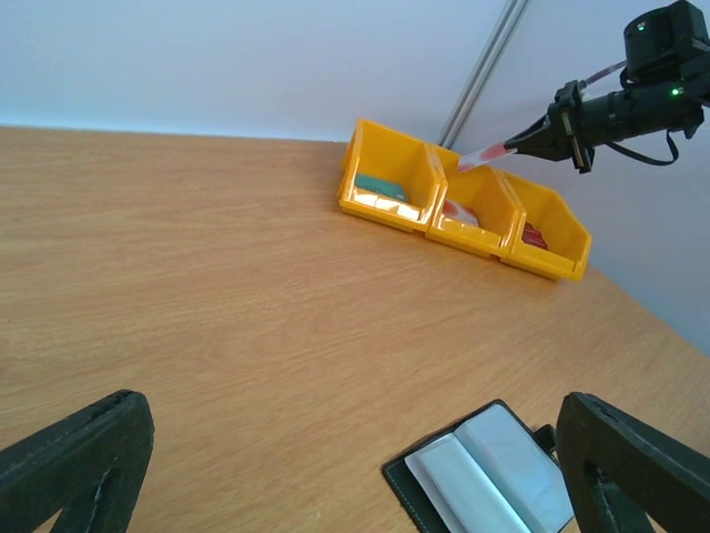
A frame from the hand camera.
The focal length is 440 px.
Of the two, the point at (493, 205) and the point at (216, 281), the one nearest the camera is the point at (216, 281).
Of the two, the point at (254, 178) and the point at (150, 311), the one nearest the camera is the point at (150, 311).
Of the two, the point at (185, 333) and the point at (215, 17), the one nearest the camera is the point at (185, 333).
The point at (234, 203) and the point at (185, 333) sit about 20.5 cm from each other.
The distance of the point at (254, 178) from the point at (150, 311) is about 26.5 cm.
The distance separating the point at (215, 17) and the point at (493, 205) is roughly 45.6 cm.
